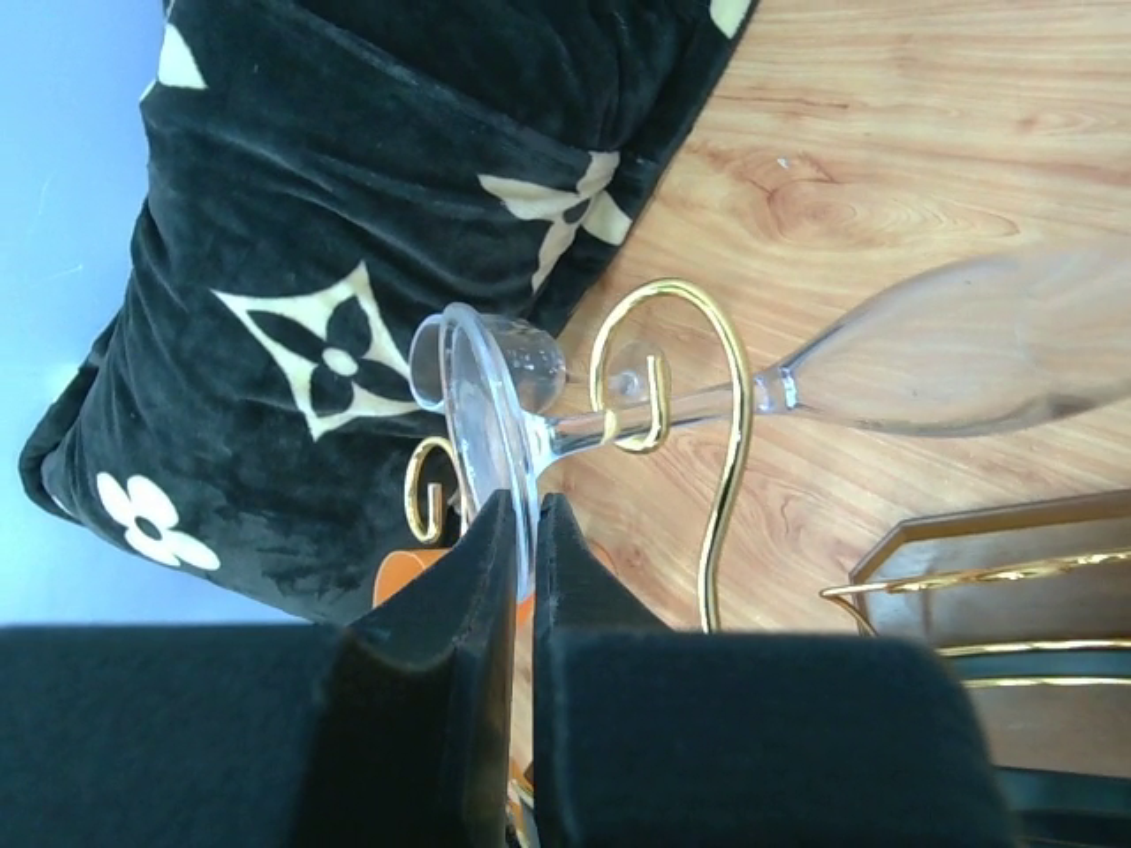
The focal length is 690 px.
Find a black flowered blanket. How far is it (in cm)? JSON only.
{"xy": [371, 163], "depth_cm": 43.4}
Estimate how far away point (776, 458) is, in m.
0.436
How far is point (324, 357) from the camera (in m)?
0.490
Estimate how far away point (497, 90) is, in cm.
44.4
